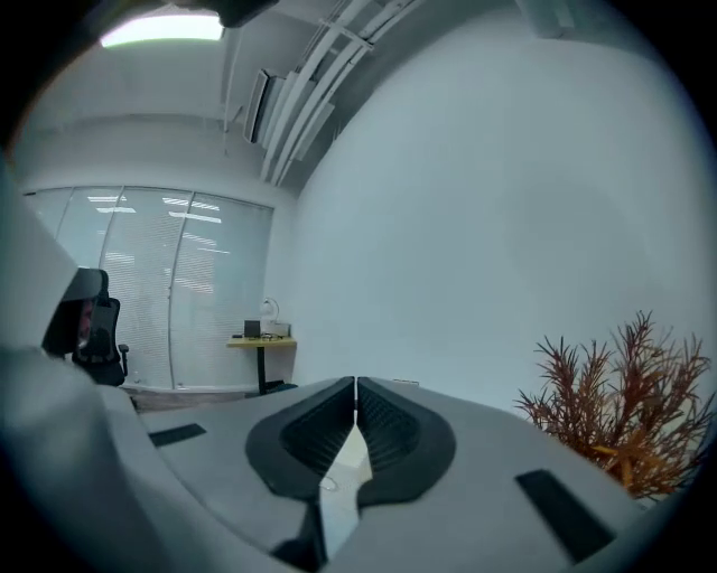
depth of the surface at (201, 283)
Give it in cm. Close to 148 cm.
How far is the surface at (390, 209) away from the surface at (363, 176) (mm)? approx 383 mm
